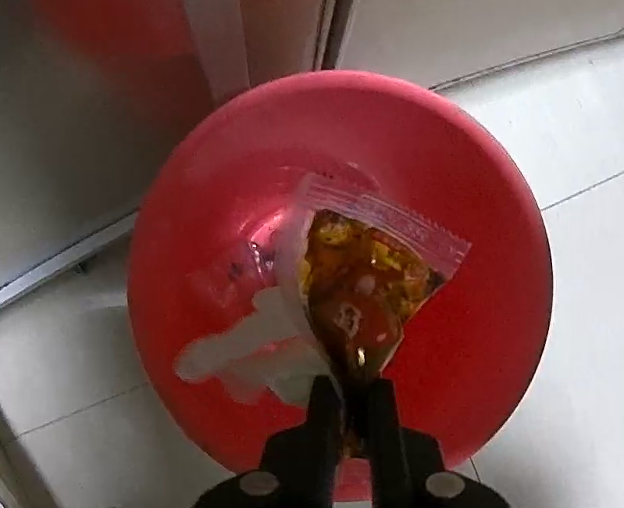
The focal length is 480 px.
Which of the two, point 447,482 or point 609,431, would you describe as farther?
point 609,431

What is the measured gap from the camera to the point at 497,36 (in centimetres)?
31.7

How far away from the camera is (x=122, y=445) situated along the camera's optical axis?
366mm

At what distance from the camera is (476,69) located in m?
0.39

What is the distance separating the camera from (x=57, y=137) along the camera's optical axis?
19.4 centimetres

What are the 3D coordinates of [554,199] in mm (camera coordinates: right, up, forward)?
(227, 53, 410)

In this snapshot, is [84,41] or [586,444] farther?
[586,444]

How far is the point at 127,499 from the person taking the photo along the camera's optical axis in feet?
1.19

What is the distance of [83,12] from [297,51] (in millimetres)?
136

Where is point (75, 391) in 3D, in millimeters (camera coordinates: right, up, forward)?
(-206, -115, 365)

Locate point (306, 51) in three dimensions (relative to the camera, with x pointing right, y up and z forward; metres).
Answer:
(-0.004, 0.109, 0.243)

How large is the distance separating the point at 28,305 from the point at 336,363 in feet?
1.19

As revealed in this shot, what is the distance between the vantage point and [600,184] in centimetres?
41.6

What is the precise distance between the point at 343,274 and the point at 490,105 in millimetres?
357

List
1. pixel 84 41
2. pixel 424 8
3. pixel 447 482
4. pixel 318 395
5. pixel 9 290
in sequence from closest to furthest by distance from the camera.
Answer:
pixel 447 482, pixel 318 395, pixel 84 41, pixel 424 8, pixel 9 290

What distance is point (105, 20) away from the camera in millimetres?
133

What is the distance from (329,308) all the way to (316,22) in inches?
6.24

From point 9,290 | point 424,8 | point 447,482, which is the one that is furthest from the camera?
point 9,290

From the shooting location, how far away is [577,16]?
31.8 centimetres

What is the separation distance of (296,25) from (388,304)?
15.2cm

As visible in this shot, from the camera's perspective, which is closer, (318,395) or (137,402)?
(318,395)

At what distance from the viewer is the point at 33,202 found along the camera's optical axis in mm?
246

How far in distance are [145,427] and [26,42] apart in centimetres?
33.1
